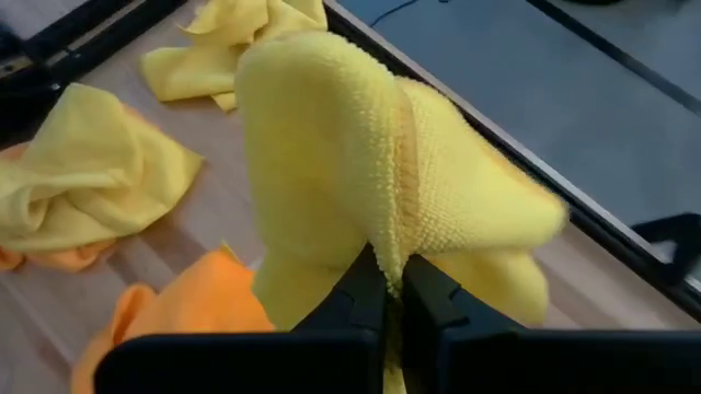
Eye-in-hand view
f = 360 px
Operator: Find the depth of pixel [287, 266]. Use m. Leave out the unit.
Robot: 0.128
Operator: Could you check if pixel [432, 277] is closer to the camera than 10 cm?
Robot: yep
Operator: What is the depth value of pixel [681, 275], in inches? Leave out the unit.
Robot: 15.4
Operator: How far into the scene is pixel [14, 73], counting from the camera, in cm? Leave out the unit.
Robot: 40.1
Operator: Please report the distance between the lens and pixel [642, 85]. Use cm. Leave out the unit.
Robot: 152.5
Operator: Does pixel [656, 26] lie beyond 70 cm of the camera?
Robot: yep
